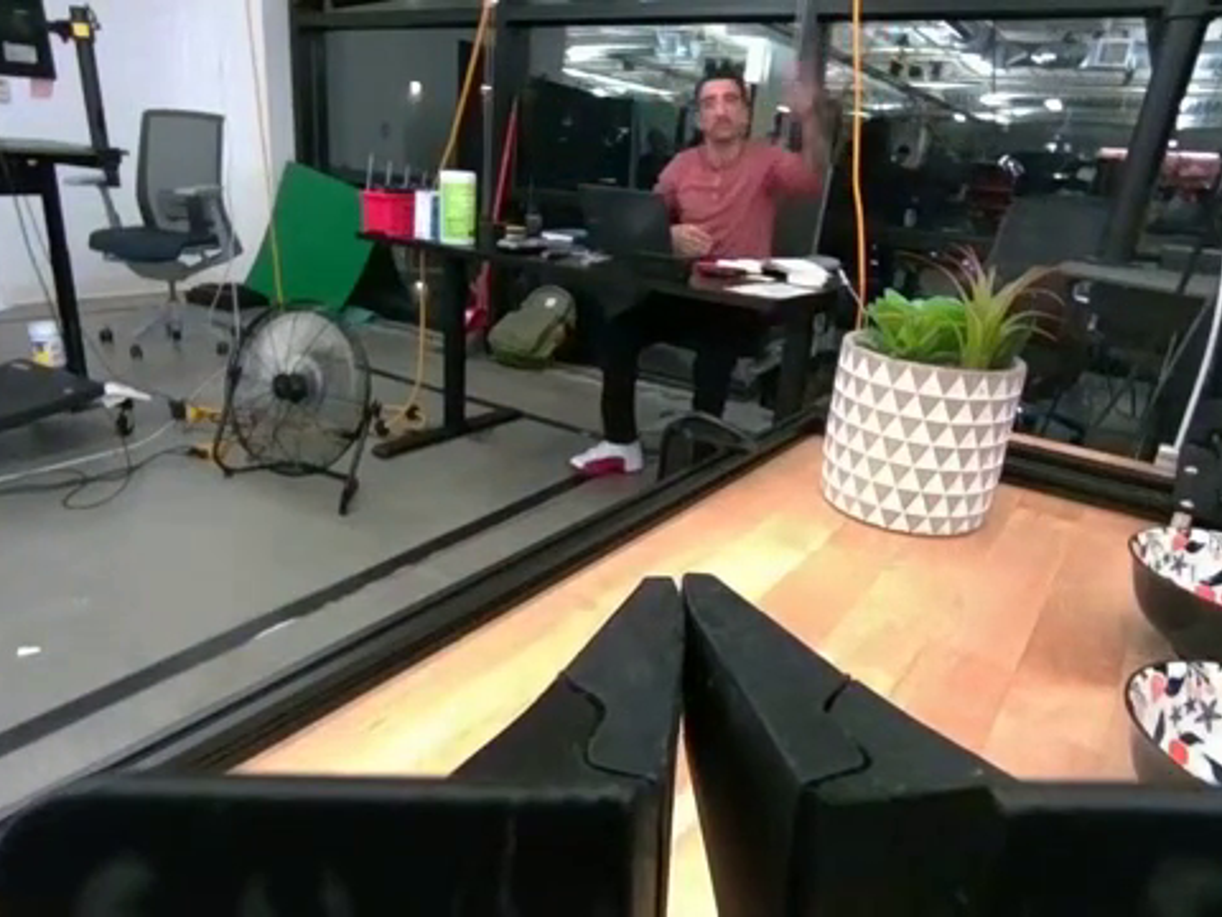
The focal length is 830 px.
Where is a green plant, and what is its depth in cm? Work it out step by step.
Position in the image: (968, 329)
Endpoints: (882, 298), (1038, 320)
Size in the image = √((1038 - 882)² + (320 - 298)²) = 158 px
Physical size ≈ 11.0 cm
Depth = focal length × physical size / size in the image = 830 × 11.0 / 158 = 57.8 cm
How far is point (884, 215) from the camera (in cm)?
328.1
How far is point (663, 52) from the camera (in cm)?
337.5
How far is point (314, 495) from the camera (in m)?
2.528
